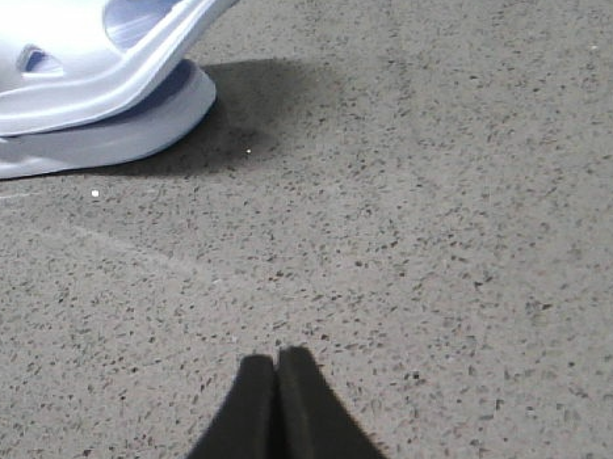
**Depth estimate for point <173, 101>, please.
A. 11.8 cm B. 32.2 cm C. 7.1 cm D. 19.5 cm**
B

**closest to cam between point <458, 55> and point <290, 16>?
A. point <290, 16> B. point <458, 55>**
B

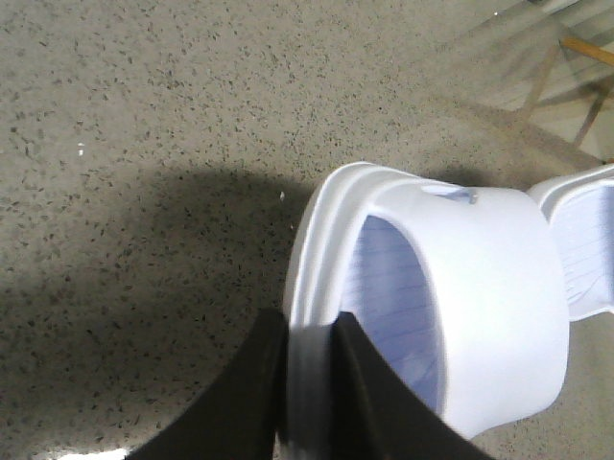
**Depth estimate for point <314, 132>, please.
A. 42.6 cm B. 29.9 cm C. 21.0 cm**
B

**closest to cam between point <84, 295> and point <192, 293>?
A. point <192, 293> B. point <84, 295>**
B

